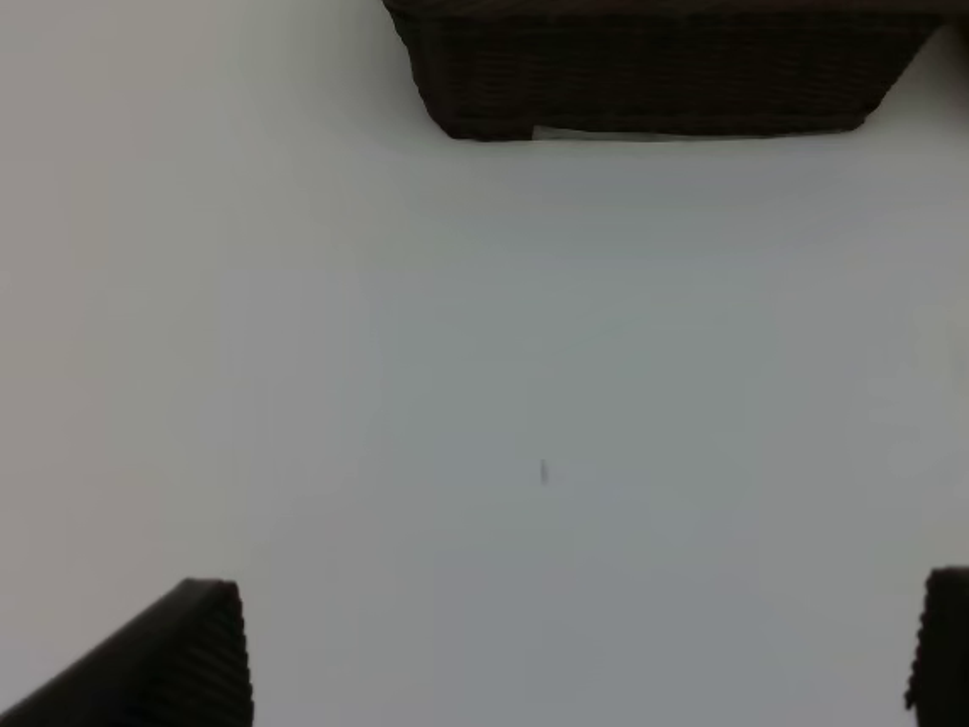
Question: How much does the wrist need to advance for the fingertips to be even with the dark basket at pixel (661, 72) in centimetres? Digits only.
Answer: 42.8

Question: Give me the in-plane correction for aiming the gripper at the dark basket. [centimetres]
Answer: right: 5.5 / up: 0.3

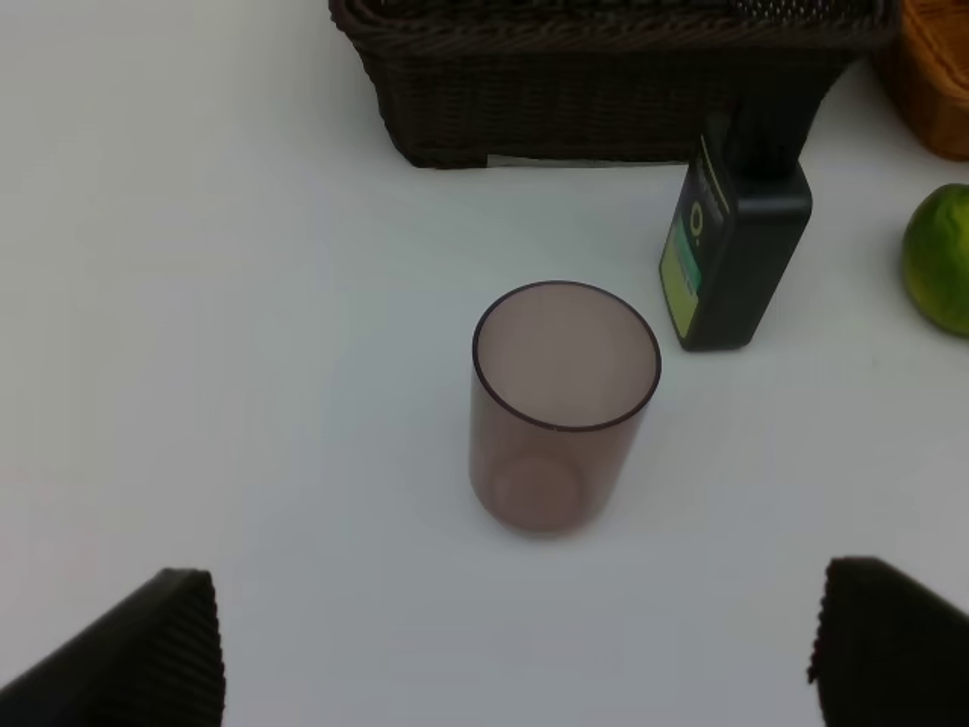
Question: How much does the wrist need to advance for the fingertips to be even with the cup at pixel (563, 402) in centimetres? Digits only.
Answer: 26.1

